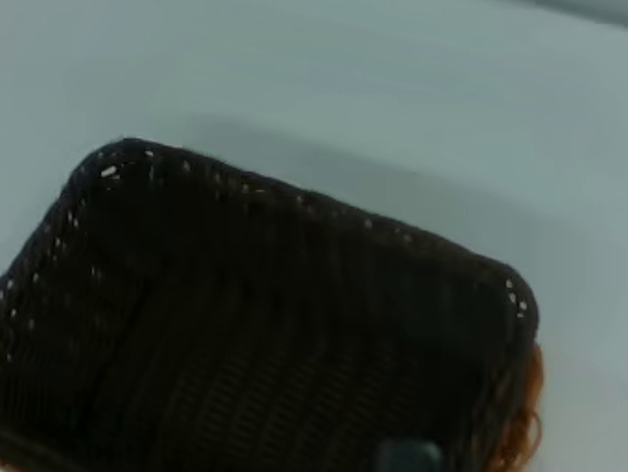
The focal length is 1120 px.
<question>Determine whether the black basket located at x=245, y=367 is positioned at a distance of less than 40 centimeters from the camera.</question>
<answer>no</answer>
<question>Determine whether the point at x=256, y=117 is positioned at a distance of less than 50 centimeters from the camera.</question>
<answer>no</answer>
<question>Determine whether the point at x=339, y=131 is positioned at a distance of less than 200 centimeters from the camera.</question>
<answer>yes</answer>
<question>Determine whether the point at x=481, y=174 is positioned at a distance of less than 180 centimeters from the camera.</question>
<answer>yes</answer>
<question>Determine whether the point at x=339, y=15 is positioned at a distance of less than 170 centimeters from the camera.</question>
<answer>yes</answer>
